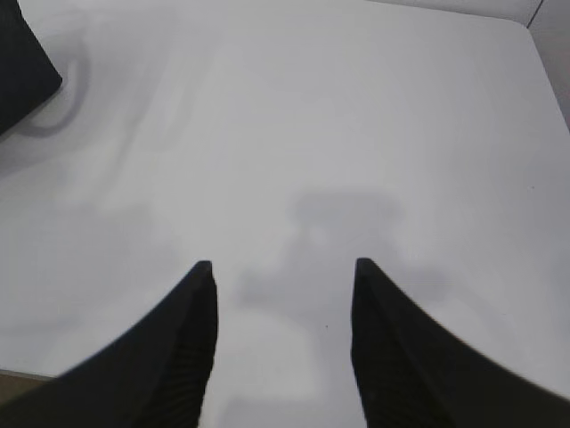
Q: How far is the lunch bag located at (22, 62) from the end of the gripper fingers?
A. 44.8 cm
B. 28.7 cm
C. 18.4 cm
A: A.
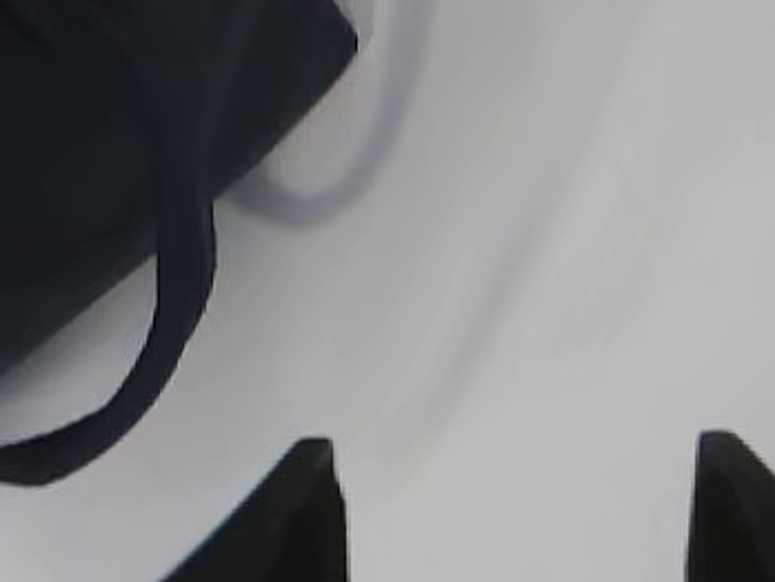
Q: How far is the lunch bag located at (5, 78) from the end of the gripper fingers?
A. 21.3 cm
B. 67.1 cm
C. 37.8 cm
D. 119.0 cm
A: A.
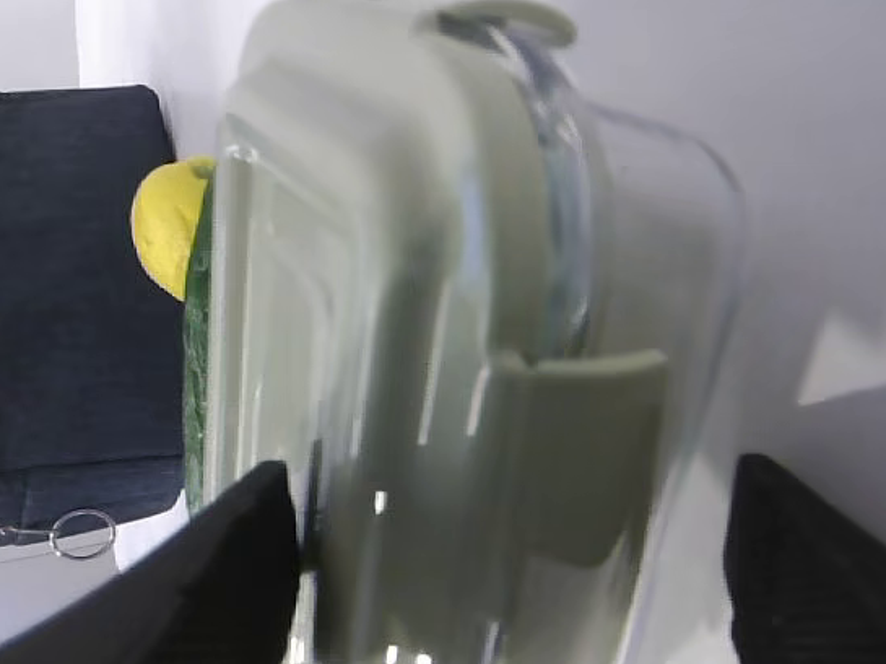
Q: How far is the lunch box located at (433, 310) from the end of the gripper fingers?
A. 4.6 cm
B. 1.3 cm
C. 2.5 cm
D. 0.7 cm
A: A.
